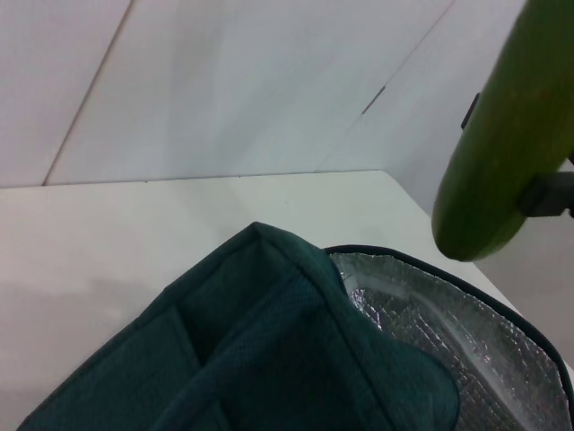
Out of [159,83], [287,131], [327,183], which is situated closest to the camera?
[159,83]

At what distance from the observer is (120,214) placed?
453mm

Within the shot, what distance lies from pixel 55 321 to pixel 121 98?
0.161 metres

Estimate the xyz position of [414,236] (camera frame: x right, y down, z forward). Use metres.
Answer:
(0.192, 0.027, 0.787)

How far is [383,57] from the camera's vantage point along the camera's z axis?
1.917 feet

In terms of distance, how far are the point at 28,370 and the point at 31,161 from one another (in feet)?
0.498

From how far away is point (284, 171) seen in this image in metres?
0.663

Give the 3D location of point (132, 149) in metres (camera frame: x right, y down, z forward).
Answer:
(-0.122, -0.056, 0.450)

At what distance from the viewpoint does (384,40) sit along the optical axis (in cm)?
55.8

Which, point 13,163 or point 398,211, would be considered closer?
point 13,163

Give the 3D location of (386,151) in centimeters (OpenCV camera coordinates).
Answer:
(15.8, -10.1, 82.4)

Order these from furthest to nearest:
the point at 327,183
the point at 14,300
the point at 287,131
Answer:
the point at 327,183 → the point at 287,131 → the point at 14,300

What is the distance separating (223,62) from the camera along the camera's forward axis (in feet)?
1.418

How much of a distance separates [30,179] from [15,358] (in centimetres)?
14.4

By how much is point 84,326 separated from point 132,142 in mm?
156

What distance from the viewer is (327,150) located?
0.691 metres

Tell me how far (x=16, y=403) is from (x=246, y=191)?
338 millimetres

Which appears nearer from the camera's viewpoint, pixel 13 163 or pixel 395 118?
pixel 13 163

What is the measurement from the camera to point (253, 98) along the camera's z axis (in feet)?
1.633

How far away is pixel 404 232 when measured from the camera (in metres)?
0.775

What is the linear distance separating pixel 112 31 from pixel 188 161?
182mm

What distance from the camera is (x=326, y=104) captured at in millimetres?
592

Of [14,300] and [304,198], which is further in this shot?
[304,198]
